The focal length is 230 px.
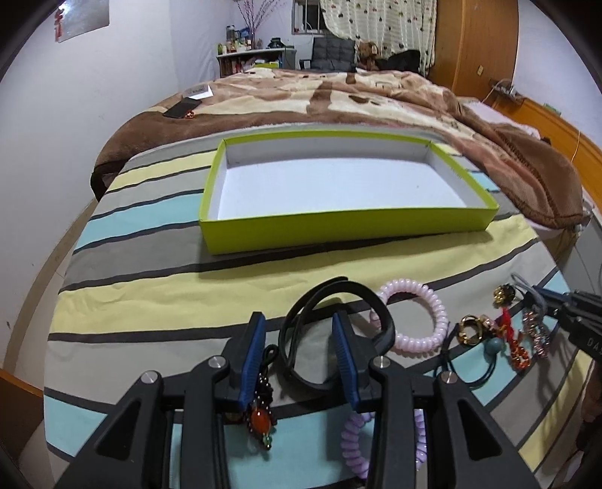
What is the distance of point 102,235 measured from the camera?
18.0 centimetres

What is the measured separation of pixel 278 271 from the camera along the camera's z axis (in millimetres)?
157

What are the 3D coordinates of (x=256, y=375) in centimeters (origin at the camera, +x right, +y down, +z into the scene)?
(-1.7, 4.8, 8.6)

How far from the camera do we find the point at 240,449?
87mm

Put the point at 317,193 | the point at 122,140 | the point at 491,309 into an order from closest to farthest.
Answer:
1. the point at 491,309
2. the point at 317,193
3. the point at 122,140

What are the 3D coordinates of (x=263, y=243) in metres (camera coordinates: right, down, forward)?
(-0.024, -0.010, 0.161)

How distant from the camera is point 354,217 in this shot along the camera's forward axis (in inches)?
5.98

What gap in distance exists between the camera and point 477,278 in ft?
0.501

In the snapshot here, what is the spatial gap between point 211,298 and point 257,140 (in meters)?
0.190

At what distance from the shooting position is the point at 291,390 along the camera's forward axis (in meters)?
0.110

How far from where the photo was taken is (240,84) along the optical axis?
0.812 m

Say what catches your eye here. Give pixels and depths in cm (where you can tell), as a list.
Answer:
- brown blanket [339, 94]: 69.8 cm
- black band [371, 305]
- purple coil tie [354, 440]
- pink coil tie [433, 331]
- black phone [181, 109]: 59.4 cm
- lime-green box [350, 226]: 15.9 cm

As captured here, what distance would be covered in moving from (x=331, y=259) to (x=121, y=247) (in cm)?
18.9

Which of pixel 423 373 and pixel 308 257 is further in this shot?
pixel 308 257

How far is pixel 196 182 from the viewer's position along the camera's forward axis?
0.753 ft

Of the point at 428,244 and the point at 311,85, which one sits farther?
the point at 311,85

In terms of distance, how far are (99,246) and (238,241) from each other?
15.9cm

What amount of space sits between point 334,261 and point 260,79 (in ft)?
3.618
